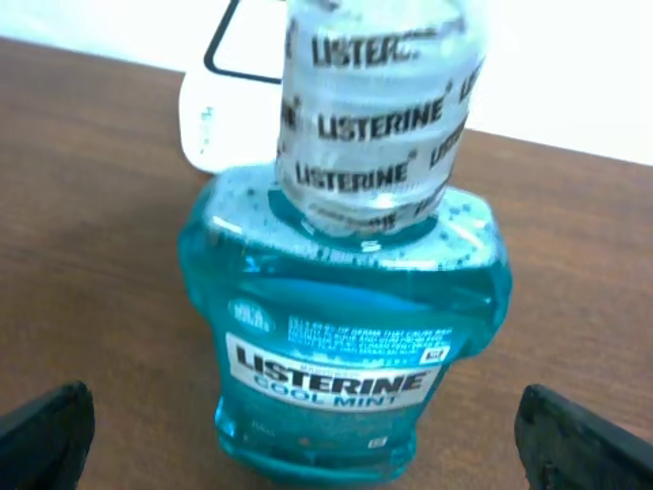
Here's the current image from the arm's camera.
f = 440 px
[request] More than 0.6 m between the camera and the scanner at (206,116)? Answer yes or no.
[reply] no
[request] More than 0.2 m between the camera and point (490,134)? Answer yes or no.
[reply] yes
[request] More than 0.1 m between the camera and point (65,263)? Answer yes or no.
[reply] yes
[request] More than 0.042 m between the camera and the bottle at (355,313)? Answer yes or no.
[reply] yes
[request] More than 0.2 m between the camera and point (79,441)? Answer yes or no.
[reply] no
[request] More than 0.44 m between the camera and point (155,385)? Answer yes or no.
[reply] no
